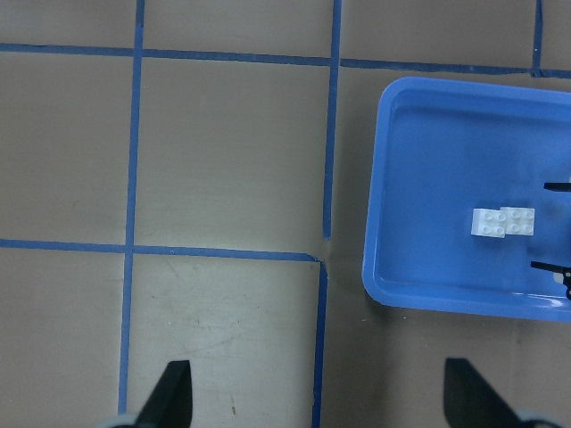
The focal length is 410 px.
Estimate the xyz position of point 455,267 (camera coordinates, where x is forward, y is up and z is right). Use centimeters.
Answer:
(50.7, -6.3, 20.6)

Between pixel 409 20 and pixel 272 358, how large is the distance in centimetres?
44.7

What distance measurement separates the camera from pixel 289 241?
0.509 m

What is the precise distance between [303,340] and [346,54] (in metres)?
0.354

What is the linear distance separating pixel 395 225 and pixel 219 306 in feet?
0.780

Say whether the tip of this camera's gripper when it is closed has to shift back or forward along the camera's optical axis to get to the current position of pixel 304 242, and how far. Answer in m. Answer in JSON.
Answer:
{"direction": "forward", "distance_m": 0.348}

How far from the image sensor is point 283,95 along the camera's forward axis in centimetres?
50.7

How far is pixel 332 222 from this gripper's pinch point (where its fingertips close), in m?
0.354

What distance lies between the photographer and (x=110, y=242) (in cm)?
51.0

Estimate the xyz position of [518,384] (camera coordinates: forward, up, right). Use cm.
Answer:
(50.9, -20.9, 28.5)

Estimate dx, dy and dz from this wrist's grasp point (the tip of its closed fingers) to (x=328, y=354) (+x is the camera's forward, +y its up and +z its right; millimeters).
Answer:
(350, -114, 38)

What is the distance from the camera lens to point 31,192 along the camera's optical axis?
0.509 meters

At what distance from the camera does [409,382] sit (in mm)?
510

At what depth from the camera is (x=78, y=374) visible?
0.511m

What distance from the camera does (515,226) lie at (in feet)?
1.593

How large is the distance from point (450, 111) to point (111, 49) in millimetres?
422

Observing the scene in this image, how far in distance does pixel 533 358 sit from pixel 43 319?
607 millimetres

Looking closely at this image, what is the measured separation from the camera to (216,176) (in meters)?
0.508

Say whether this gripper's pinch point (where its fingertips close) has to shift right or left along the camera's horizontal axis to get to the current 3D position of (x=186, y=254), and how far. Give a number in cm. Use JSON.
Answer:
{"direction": "left", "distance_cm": 13.7}

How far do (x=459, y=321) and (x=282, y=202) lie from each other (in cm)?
26.2

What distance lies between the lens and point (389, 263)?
1.665 ft

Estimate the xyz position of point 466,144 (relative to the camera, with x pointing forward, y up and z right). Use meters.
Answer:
(0.505, 0.088, 0.218)
